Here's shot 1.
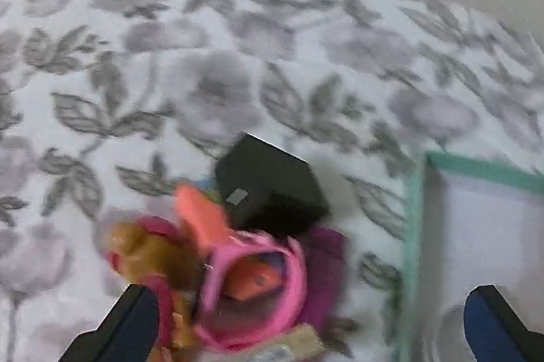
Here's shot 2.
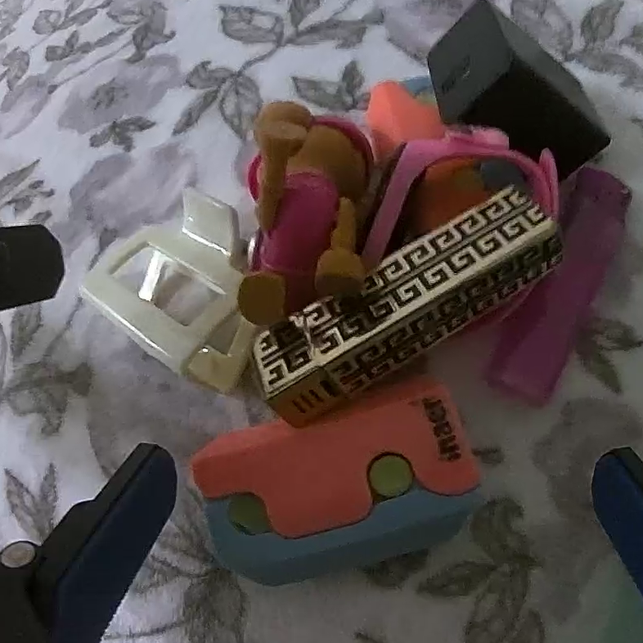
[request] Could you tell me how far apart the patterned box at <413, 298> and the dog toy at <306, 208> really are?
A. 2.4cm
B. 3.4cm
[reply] B
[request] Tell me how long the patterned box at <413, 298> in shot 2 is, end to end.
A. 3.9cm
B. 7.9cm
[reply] B
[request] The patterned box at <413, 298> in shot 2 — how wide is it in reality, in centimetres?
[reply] 2.4cm.
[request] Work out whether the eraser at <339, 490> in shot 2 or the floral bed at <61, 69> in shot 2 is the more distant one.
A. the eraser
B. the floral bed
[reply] B
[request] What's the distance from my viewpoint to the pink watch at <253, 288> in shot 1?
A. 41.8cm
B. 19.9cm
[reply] B
